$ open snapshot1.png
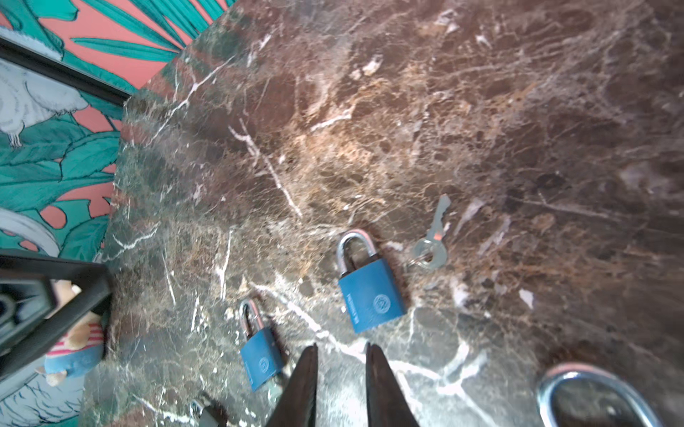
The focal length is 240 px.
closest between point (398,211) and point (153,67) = point (398,211)
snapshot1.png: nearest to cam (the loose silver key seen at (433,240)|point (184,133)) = the loose silver key seen at (433,240)
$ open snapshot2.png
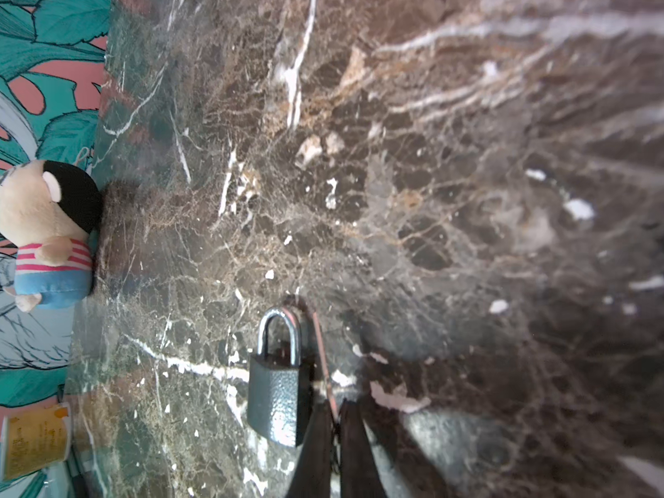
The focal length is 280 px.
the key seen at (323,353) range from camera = 4.5 inches
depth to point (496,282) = 3.0 inches
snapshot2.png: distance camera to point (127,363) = 10.5 inches
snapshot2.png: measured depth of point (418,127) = 3.8 inches
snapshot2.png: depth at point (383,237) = 4.0 inches
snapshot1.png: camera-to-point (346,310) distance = 6.9 inches
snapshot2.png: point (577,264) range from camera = 2.6 inches
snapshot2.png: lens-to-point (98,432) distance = 12.1 inches
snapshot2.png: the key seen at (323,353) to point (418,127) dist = 3.5 inches
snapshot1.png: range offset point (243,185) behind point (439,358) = 4.9 inches
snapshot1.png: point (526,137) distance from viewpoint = 5.0 inches
